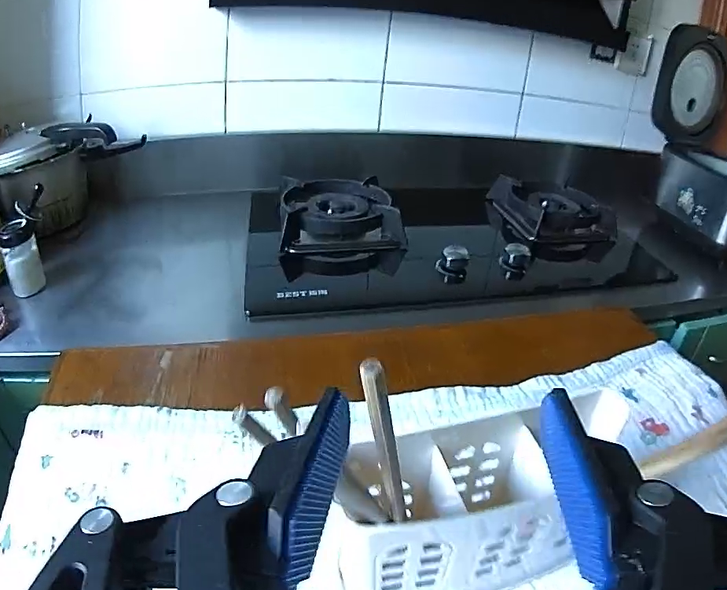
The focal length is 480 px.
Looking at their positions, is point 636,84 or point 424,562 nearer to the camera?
point 424,562

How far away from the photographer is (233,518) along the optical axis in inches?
3.08

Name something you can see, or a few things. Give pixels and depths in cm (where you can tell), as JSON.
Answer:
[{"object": "black gas stove", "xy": [449, 254], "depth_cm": 73.5}, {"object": "pot", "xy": [40, 175]}]

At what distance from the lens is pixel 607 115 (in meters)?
1.060

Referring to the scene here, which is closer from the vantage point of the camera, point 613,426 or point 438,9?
point 613,426

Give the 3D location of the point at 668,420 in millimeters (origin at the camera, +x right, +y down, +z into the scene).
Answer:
(332, 145, 448)

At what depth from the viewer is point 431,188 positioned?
106.5cm

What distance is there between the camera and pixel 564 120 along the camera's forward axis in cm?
105.7

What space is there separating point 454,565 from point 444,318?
16.32 inches

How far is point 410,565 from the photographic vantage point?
0.820 ft

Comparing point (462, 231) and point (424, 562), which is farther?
point (462, 231)

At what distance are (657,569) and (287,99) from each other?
1008 mm

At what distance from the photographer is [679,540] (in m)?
0.061

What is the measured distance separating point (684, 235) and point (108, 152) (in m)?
1.214

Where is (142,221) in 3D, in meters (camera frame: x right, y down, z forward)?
(-0.425, -0.133, 0.850)

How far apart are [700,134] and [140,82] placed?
4.295 ft

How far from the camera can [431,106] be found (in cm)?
99.6

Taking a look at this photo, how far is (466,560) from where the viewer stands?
25.8 cm
